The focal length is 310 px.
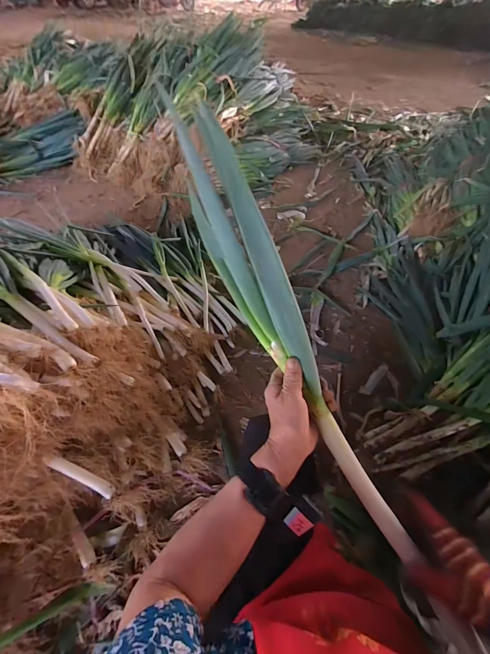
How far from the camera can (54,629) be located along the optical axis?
64.0cm

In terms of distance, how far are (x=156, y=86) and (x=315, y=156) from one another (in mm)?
988

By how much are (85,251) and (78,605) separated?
3.289ft

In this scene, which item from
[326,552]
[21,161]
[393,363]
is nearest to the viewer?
[326,552]

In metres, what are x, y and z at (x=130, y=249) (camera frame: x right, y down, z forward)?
(-0.504, -0.339, 1.365)

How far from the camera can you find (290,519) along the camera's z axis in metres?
0.347

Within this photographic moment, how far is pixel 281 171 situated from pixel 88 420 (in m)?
1.685

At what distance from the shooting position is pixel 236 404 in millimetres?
917

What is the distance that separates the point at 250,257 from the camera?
43.7 cm

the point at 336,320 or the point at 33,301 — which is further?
the point at 336,320

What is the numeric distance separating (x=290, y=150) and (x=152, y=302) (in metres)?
1.345

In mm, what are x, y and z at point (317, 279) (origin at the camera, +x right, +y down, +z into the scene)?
(291, -194, 1253)

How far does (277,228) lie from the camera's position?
4.836 feet

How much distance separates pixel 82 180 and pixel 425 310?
203.0cm

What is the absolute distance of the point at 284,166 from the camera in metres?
1.806

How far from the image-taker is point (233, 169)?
467mm

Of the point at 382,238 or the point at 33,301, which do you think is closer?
the point at 33,301

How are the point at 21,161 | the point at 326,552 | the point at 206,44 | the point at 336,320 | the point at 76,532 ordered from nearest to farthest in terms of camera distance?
the point at 326,552 < the point at 76,532 < the point at 336,320 < the point at 206,44 < the point at 21,161

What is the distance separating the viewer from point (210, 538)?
329 mm

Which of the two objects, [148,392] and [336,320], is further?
[336,320]

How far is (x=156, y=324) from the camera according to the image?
1005 mm

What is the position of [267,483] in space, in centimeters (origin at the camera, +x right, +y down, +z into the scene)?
(2.5, 17.4, 34.6)

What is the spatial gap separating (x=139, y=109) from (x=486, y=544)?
2369mm
